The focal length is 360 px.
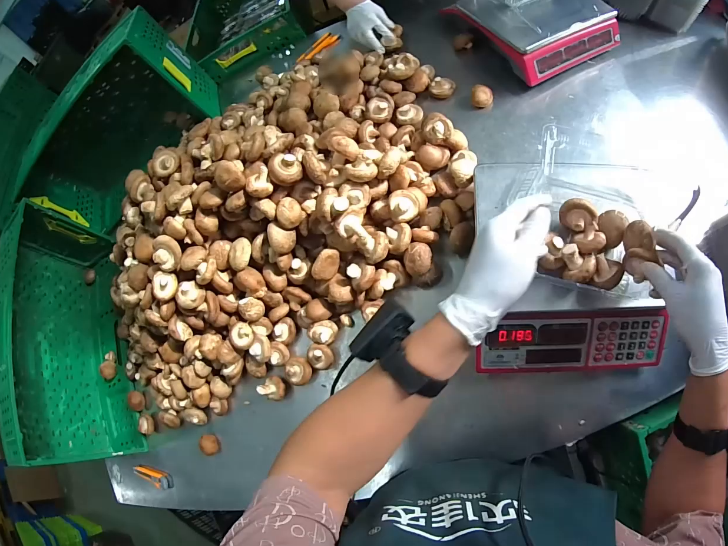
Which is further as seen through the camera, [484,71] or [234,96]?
[234,96]

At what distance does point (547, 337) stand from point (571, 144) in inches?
14.52

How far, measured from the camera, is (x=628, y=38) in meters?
0.576

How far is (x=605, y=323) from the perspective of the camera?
0.425 m

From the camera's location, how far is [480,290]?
303 mm

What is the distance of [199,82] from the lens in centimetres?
82.0

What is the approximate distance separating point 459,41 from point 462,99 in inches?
6.12

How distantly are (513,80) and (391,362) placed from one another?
2.133 feet

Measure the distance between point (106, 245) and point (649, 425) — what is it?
4.354ft

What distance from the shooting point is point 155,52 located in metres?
0.615

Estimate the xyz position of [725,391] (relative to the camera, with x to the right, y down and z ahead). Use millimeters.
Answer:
(348, 118, 205)

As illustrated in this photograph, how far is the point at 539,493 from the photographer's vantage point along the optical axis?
27.8 centimetres

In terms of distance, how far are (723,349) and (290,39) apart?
1115 mm

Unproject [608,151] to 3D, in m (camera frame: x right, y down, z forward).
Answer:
(0.441, -0.234, 0.530)

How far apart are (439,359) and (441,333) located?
0.94 inches

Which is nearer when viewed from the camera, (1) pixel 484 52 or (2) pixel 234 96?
(1) pixel 484 52

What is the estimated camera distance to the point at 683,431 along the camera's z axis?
0.802 feet

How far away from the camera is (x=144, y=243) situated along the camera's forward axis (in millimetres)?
541

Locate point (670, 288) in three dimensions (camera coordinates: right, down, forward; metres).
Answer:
(0.305, 0.013, 0.268)

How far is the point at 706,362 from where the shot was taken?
21.9cm
